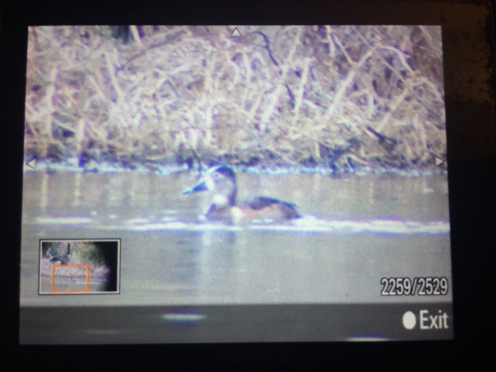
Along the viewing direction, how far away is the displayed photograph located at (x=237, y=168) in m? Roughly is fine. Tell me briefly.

Close to 0.10 meters.

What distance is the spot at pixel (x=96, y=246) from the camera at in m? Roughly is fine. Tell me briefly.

About 0.10 meters from the camera.

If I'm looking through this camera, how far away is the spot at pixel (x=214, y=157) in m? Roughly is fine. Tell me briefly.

0.10 meters.

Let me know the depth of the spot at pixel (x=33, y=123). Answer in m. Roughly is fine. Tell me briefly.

Roughly 0.10 meters.

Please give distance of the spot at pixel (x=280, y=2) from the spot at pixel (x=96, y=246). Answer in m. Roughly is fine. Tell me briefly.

I get 0.04 meters.

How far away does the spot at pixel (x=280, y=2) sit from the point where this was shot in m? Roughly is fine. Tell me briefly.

It's about 0.11 meters away.

